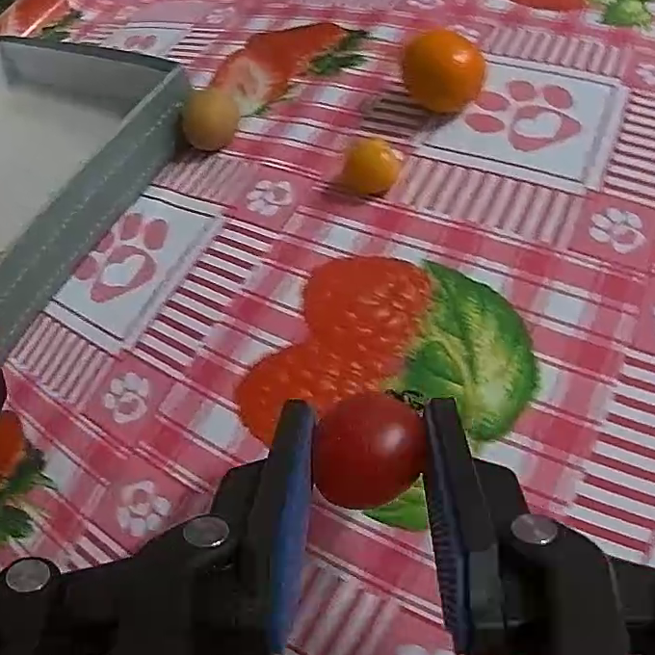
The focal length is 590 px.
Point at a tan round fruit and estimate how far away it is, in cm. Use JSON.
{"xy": [211, 117], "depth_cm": 24.2}
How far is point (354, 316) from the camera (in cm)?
19.0
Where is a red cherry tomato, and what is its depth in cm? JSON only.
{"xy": [371, 444], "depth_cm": 10.9}
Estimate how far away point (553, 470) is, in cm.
14.8
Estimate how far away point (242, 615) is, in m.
0.068
